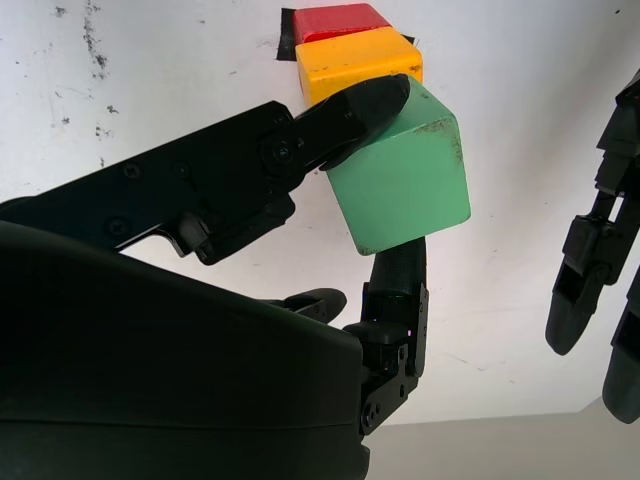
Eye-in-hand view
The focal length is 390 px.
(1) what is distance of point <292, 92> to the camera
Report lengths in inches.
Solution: ~10.3 inches.
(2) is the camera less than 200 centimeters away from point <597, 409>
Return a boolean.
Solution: True
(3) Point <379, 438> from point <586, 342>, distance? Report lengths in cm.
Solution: ~39.1 centimeters.
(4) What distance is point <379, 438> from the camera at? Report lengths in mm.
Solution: ~721 millimeters.
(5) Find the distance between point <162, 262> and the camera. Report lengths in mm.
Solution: ~345 millimeters.
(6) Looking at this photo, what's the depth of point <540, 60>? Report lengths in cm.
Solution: ~27.8 centimeters.
